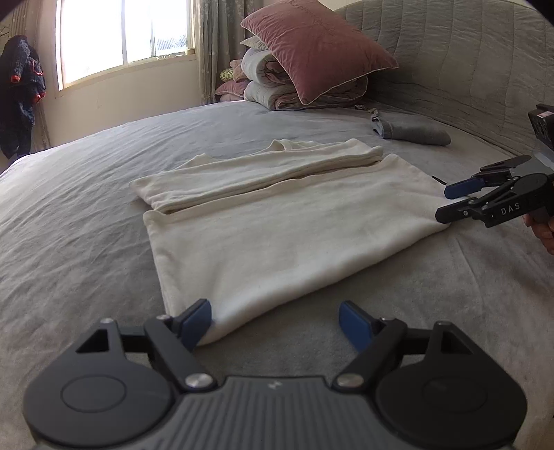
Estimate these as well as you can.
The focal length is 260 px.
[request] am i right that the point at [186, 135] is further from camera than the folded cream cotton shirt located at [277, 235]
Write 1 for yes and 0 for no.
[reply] 1
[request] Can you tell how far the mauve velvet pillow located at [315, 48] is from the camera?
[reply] 72.0 centimetres
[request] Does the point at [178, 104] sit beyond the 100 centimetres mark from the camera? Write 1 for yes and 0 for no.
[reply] 1
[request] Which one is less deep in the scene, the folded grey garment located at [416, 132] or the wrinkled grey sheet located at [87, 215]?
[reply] the wrinkled grey sheet
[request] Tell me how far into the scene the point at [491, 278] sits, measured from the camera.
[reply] 16.3 centimetres
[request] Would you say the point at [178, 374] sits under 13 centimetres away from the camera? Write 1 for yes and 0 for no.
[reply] 1
